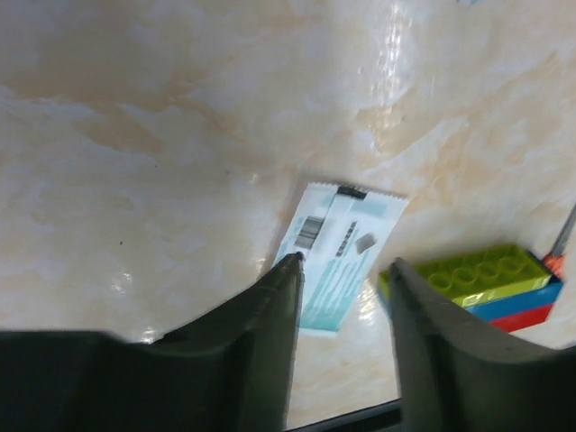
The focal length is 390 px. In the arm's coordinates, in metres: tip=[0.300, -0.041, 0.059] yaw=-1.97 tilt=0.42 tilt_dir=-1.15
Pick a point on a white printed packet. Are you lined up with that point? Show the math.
White printed packet: pixel (347, 216)
Spot straight below the gripper: (313, 206)
Gap right in the picture ~ 0.017 m
Gap up in the picture ~ -0.009 m
Picture right, in the arm's axes = (cos(yaw), sin(yaw)) = (cos(-1.97), sin(-1.97)) = (-0.389, -0.921)
Picture up, in the arm's axes = (-sin(yaw), cos(yaw)) = (0.921, -0.389)
Move = gap right * picture right + gap up * picture up = 0.017 * (-0.389, -0.921) + (-0.009) * (0.921, -0.389) = (-0.015, -0.012) m
New position = tip + move = (0.300, -0.041) + (-0.015, -0.012) = (0.285, -0.053) m
Distance to move = sqrt((-0.015)**2 + (-0.012)**2) = 0.019 m
Lined up (within 0.02 m)? 0.019 < 0.02, so yes
